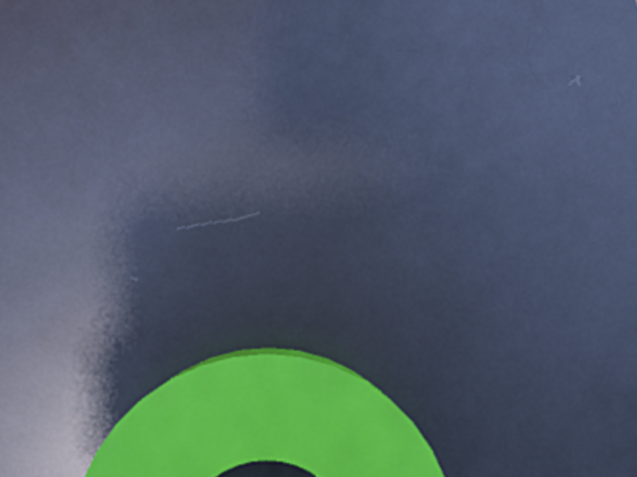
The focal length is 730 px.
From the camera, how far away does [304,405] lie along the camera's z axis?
13.3cm

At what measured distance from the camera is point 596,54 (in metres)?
0.162

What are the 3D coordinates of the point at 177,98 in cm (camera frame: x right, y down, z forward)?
(-3.0, -2.9, 15.6)

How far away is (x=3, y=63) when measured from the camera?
0.508 feet

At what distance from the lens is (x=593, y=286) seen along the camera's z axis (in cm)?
15.7

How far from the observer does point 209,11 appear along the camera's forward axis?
158 mm

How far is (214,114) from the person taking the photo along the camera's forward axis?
156mm

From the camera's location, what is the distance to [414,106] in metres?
0.159

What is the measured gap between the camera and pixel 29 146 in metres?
0.153

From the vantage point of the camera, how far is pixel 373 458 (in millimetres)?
133
